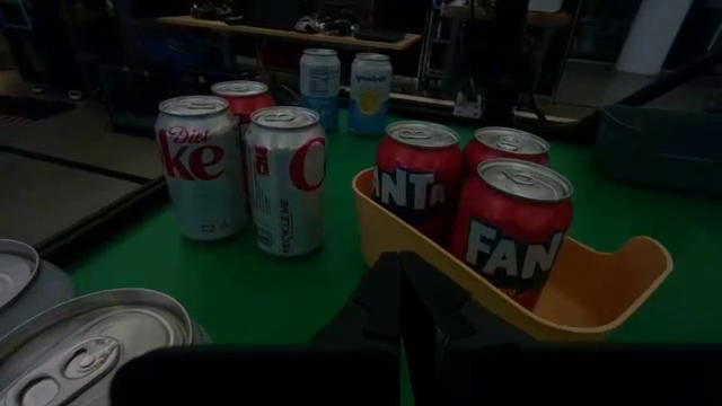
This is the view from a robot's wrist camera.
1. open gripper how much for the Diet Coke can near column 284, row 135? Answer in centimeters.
About 5.9 cm across.
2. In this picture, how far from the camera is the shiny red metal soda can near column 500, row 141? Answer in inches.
That's 10.7 in.
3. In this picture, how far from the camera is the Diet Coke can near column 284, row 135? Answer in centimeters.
That's 27.4 cm.
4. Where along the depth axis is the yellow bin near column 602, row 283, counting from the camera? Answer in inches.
About 10.9 in.
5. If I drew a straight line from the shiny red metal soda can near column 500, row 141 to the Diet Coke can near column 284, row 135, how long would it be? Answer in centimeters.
About 16.1 cm, straight-line.
